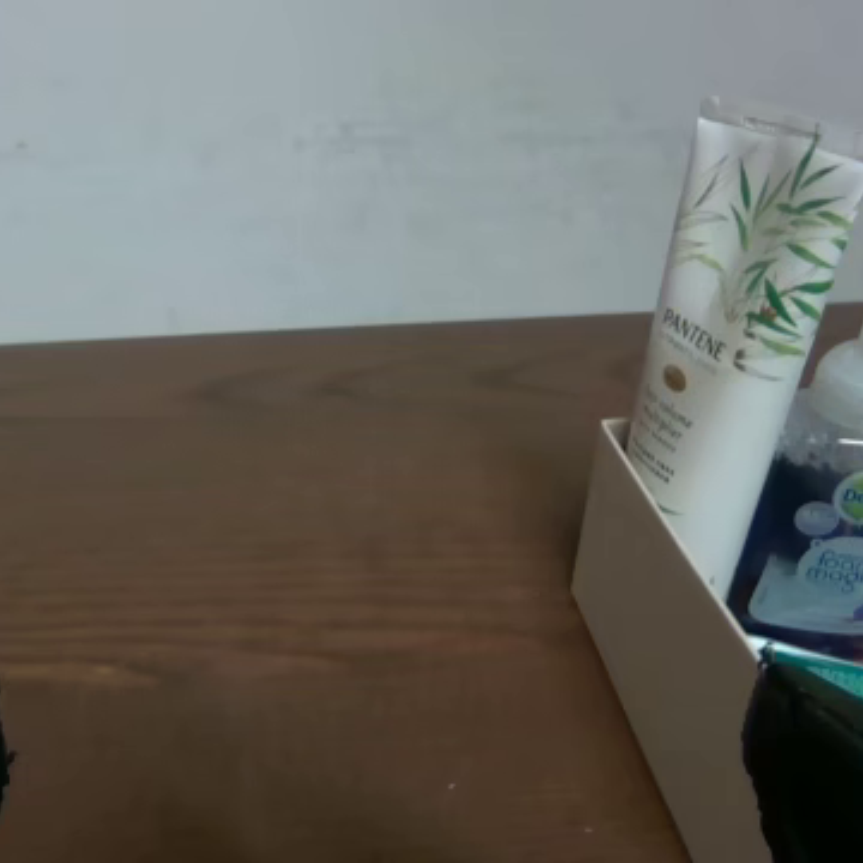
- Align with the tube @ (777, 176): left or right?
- Right
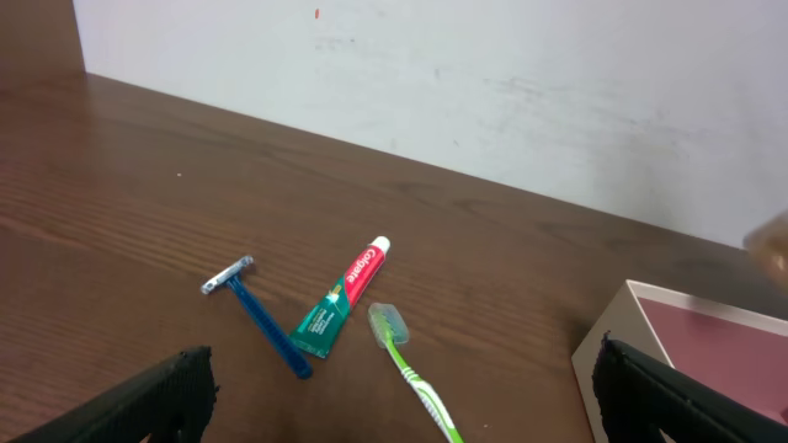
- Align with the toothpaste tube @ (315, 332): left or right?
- Left
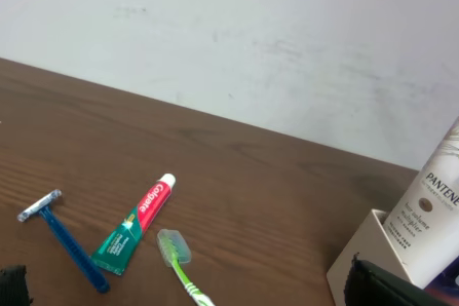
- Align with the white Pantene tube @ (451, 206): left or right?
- Right
